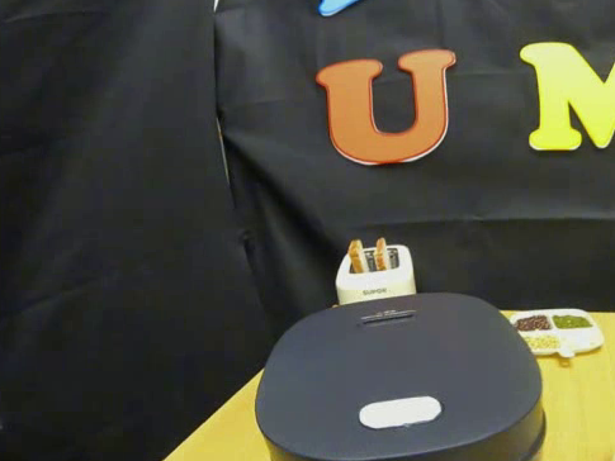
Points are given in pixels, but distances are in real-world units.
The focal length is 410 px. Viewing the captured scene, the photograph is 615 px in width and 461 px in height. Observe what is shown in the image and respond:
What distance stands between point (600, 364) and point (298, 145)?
2.512ft

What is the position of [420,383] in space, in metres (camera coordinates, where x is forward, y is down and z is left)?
(0.244, 0.116, -0.072)

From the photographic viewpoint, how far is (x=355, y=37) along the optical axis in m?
0.814

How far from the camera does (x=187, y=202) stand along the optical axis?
888 millimetres

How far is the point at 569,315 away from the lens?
1.919 ft

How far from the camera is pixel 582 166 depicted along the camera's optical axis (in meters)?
0.642

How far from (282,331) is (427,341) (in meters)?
0.756

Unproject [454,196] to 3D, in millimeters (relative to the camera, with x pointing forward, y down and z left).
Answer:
(770, -82, -287)

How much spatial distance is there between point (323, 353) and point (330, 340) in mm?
24

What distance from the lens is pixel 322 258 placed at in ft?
3.036

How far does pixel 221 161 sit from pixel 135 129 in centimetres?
23.8

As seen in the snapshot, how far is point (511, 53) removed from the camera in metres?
0.676

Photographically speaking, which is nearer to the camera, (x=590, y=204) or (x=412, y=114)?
(x=590, y=204)

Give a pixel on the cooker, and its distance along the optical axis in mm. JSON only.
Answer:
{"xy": [401, 402], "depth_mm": 229}

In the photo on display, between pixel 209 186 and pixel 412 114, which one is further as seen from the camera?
pixel 209 186

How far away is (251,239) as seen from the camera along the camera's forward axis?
3.224 ft

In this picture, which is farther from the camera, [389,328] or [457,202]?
[457,202]

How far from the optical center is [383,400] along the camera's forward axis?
9.24 inches
